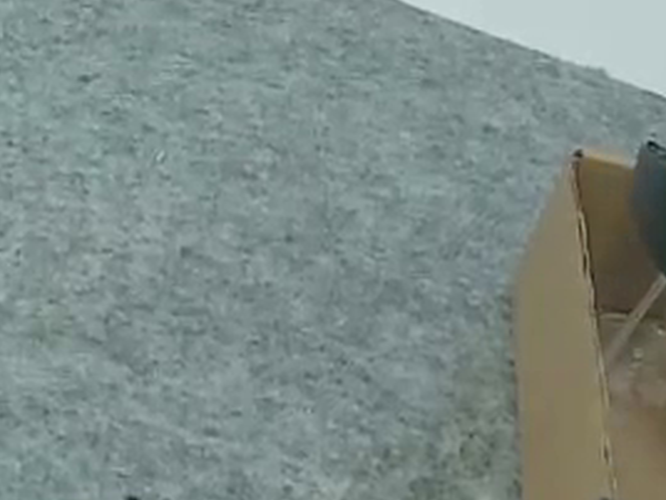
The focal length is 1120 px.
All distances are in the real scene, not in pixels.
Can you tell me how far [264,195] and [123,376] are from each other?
8.4cm

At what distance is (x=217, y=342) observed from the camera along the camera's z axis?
0.29 meters

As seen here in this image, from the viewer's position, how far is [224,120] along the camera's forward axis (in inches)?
14.02

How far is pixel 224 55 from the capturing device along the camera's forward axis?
38.2cm

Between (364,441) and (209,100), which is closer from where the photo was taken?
(364,441)

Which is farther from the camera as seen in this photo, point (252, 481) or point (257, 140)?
point (257, 140)

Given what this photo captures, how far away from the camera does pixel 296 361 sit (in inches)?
11.42

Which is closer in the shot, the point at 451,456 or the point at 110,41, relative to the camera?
the point at 451,456

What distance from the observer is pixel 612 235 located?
0.35 meters

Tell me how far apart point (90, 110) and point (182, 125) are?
0.03 m

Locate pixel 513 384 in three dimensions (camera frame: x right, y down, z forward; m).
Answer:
(0.049, 0.037, 0.307)

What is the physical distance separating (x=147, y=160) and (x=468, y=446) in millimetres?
127

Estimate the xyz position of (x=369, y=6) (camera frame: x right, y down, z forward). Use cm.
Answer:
(1.3, -8.9, 42.7)

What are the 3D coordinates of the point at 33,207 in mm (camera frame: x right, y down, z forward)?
(-82, -12, 307)

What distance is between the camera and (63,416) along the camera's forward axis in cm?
25.9

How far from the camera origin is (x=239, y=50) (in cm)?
38.5

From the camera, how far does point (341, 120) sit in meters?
0.37

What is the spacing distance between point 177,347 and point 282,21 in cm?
16.2

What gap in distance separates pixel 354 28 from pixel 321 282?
13.2 cm

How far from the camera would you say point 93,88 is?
351mm

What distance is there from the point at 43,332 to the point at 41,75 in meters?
0.10
